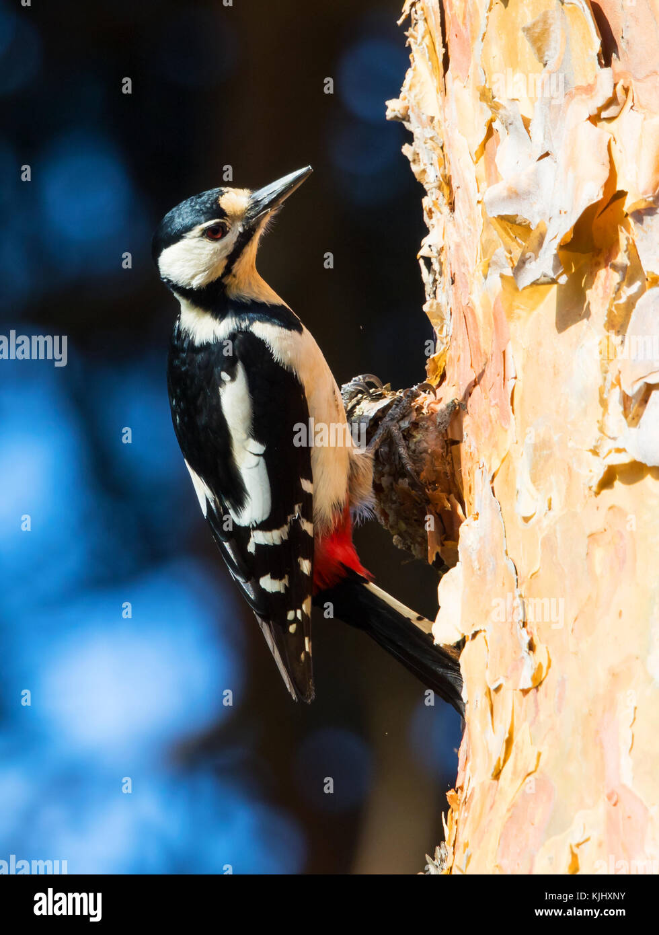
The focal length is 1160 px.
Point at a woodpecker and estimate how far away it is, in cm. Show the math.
Position in the image: (261, 443)
Opposite edges: (189, 200), (459, 709)
Size in pixels = sqrt((459 - 189)^2 + (709 - 200)^2) = 576 px
Physical size: about 20.5 cm
Distance from the camera = focal length * physical size / size in pixels = 1160 * 20.5 / 576 = 41.3 cm
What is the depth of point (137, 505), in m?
0.504
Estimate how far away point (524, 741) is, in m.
0.300
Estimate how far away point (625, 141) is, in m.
0.278
